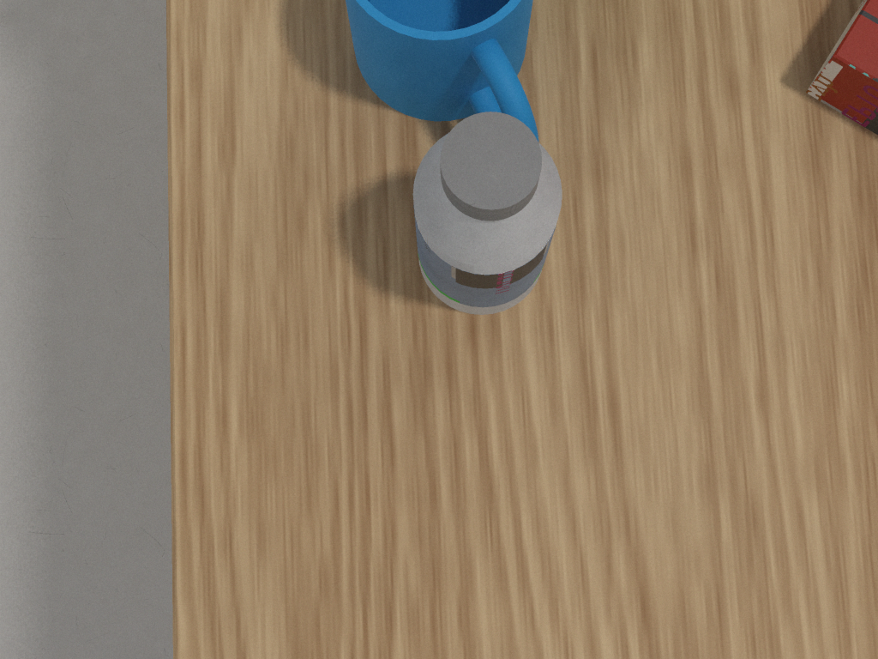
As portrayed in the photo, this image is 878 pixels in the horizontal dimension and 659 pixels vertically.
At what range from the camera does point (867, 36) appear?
0.490 meters

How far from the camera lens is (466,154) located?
0.402m

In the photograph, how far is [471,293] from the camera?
1.558ft

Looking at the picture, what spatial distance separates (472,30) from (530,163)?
0.226 ft

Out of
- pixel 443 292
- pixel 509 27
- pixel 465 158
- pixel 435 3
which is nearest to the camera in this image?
pixel 465 158

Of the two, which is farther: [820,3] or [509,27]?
[820,3]

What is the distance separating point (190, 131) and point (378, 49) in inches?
3.68

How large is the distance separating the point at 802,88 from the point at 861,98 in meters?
0.028

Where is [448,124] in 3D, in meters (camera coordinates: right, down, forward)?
(0.004, -0.079, 0.526)

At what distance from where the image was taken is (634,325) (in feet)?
1.678

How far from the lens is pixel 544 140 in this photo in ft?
1.721

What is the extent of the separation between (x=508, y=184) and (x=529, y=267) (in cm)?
6.0

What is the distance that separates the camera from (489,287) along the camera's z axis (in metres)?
0.463

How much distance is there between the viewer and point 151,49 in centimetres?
133.4

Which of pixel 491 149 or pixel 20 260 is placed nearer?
pixel 491 149

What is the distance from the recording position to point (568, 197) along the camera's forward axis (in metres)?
0.521

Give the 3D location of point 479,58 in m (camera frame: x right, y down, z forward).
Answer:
(0.014, -0.091, 0.457)
